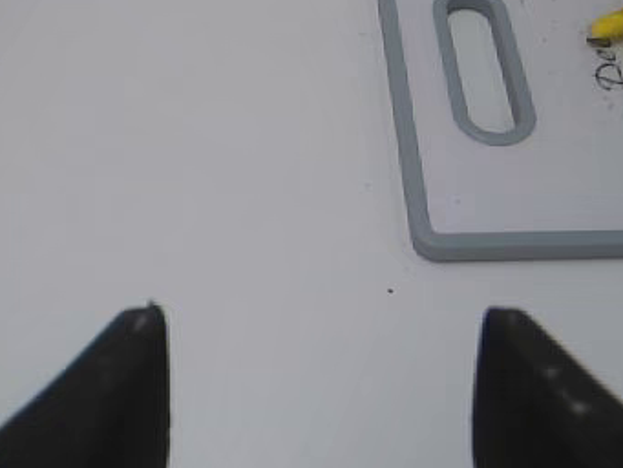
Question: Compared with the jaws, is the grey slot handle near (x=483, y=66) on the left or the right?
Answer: That's right.

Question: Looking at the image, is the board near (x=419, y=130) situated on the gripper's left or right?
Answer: Easy: right.

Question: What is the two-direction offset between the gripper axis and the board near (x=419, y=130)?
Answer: Shift 5.1 cm right and 7.5 cm down.

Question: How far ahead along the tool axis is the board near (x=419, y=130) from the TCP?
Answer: Around 30.4 cm forward.

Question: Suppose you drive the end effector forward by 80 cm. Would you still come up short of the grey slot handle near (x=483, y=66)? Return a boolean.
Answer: False

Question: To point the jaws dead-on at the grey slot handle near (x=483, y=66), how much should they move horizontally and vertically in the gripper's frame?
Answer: It's 8.8 cm right and 5.5 cm down.

